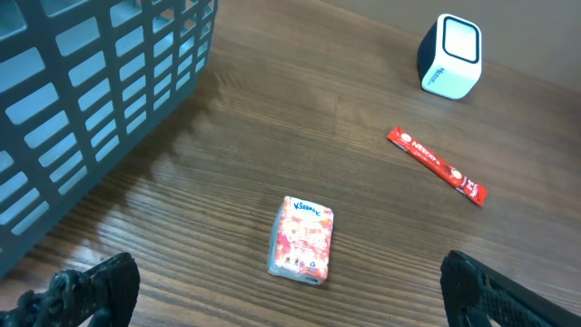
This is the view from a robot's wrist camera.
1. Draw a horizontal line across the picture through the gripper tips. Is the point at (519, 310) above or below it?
The point at (519, 310) appears below the gripper tips in the picture.
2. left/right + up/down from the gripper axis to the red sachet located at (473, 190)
The gripper should go 24.9cm right and 13.6cm down.
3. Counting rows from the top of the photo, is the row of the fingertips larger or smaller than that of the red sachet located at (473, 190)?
The row number is larger for the fingertips.
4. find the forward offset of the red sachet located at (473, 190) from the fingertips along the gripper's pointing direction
27.4cm in the pointing direction.
